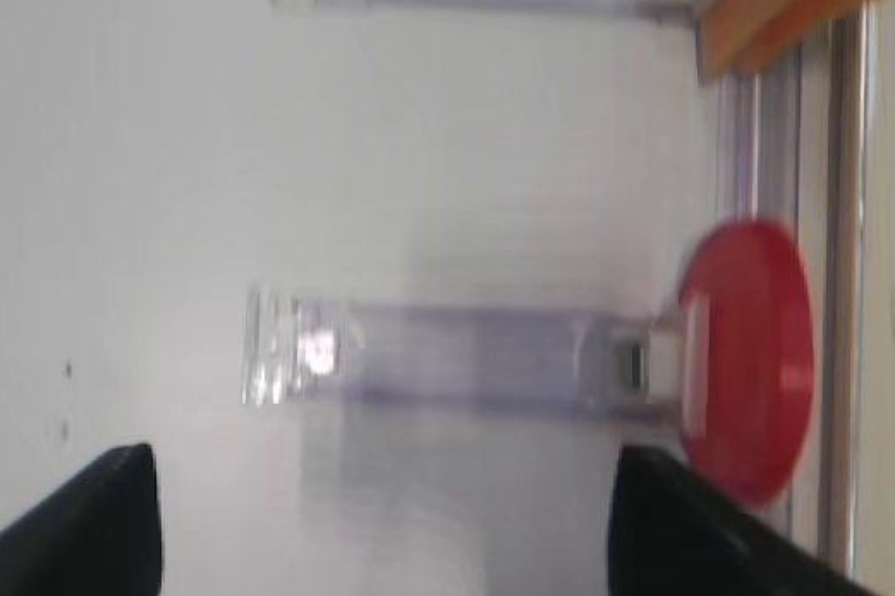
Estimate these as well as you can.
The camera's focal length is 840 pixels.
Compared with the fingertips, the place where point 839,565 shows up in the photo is lower.
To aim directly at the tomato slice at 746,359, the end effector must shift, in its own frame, down.
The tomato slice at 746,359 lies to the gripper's right.
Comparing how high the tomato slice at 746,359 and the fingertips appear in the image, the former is higher.
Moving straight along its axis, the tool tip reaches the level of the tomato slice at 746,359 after 106 millimeters.
